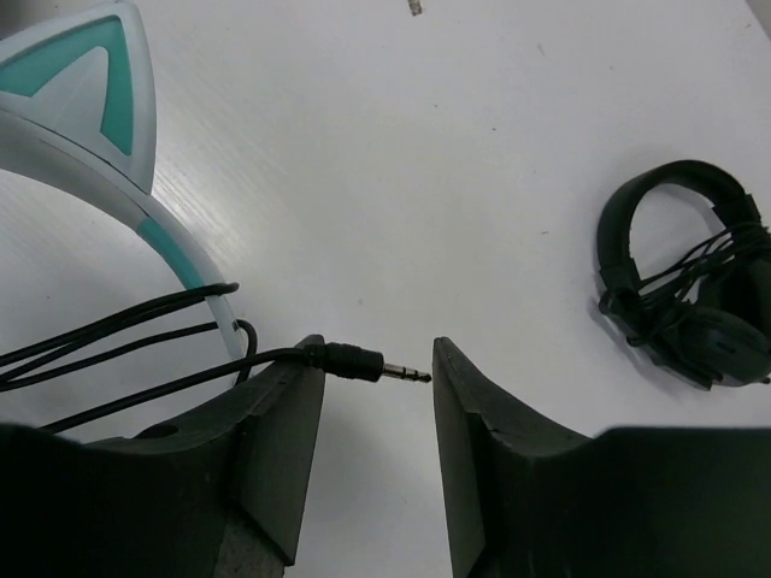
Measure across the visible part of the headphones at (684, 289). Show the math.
True size ≈ 17.3 cm
Edge pixels: (684, 160), (684, 376)
Apparent size = 376 - 160 = 216 px
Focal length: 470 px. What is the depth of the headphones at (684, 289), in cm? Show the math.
Depth = focal length · true size / apparent size = 470 · 17.3 / 216 = 37.6 cm
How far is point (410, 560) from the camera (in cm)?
32.4
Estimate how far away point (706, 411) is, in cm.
42.5
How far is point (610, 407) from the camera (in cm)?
38.8
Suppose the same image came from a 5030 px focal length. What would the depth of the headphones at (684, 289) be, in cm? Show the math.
Depth = focal length · true size / apparent size = 5030 · 17.3 / 216 = 402.9 cm
